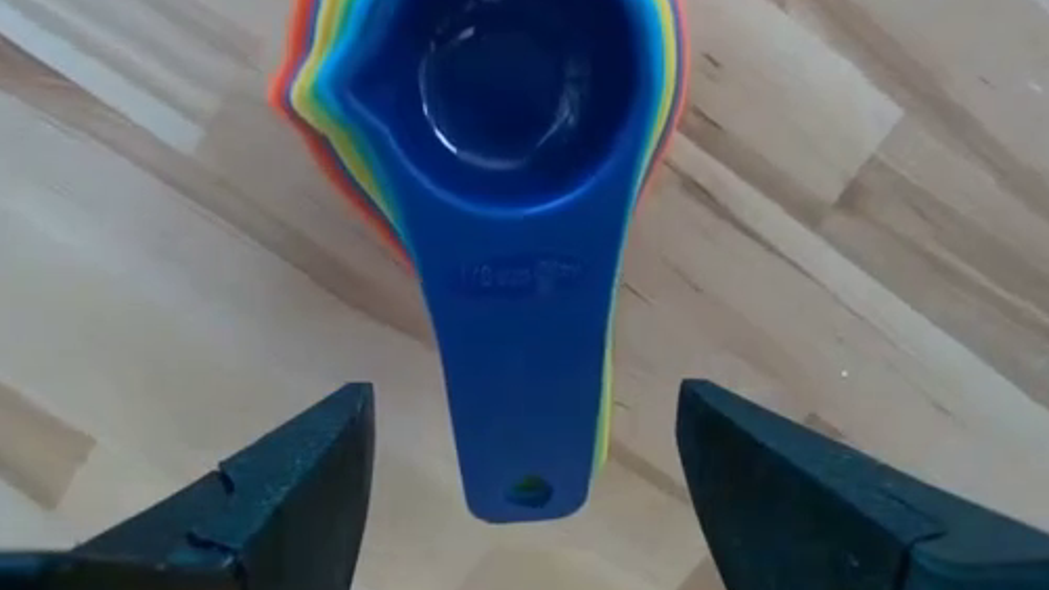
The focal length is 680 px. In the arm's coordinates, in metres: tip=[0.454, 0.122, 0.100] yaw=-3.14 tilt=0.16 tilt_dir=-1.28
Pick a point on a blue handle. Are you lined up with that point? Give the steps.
Blue handle: pixel (507, 375)
Spot straight below the gripper: (525, 344)
Error right in the picture: about -0.004 m
Error up in the picture: about -0.008 m
Picture right, in the arm's axes = (cos(yaw), sin(yaw)) = (cos(-3.14), sin(-3.14)) = (-1.000, -0.002)
Picture up, in the arm's axes = (-sin(yaw), cos(yaw)) = (0.002, -1.000)
Move = error right * picture right + error up * picture up = -0.004 * (-1.000, -0.002) + (-0.008) * (0.002, -1.000) = (0.004, 0.008) m
New position = tip + move = (0.454, 0.122) + (0.004, 0.008) = (0.458, 0.130) m
Length of the move = sqrt(0.004^2 + 0.008^2) = 0.009 m
Lined up (within 0.02 m)? 0.009 < 0.02, so yes
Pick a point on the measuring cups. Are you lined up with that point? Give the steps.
Measuring cups: pixel (488, 103)
Spot straight below the gripper: (525, 344)
Error right in the picture: about -0.009 m
Error up in the picture: about 0.050 m
Picture right, in the arm's axes = (cos(yaw), sin(yaw)) = (cos(-3.14), sin(-3.14)) = (-1.000, -0.002)
Picture up, in the arm's axes = (-sin(yaw), cos(yaw)) = (0.002, -1.000)
Move = error right * picture right + error up * picture up = -0.009 * (-1.000, -0.002) + 0.050 * (0.002, -1.000) = (0.009, -0.050) m
New position = tip + move = (0.454, 0.122) + (0.009, -0.050) = (0.463, 0.072) m
Length of the move = sqrt(0.009^2 + (-0.050)^2) = 0.051 m
Lined up (within 0.02 m)? 0.051 >= 0.02, so no
